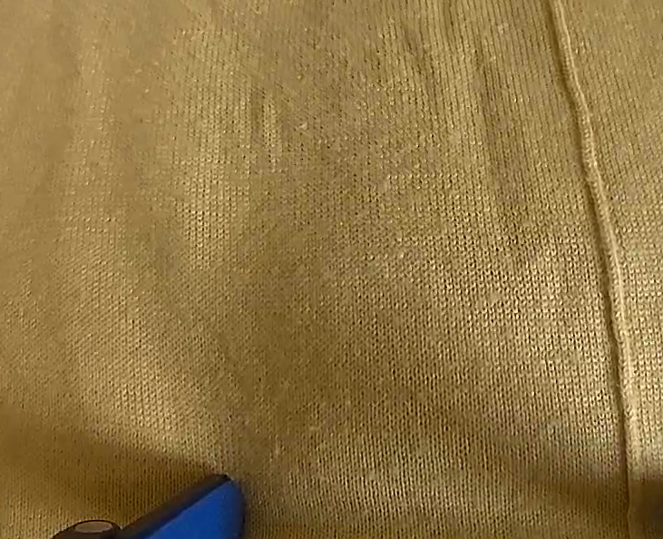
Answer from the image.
Q: I need the actual distance from the spot at pixel [30, 97] to the spot at pixel [83, 292], not the on-screen one. Answer in cm. Round it.
A: 6
Q: Pick the nearer of the spot at pixel [30, 97] and the spot at pixel [560, 156].
A: spot at pixel [560, 156]
Q: From the camera, how far is the spot at pixel [83, 292]? Answer in cm. Round it.
A: 13
Q: distance camera the spot at pixel [606, 345]
Answer in cm. Round it.
A: 11
Q: What depth would a depth sensor at the camera report for the spot at pixel [533, 164]? Answer in cm. Round it.
A: 13
